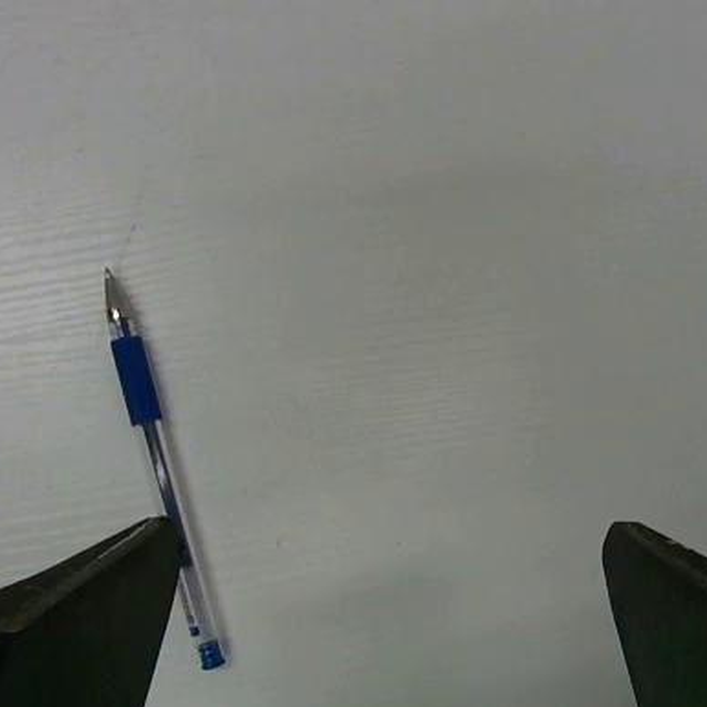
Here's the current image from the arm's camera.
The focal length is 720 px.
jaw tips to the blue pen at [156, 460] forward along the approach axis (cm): 7
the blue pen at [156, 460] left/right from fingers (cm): left: 8
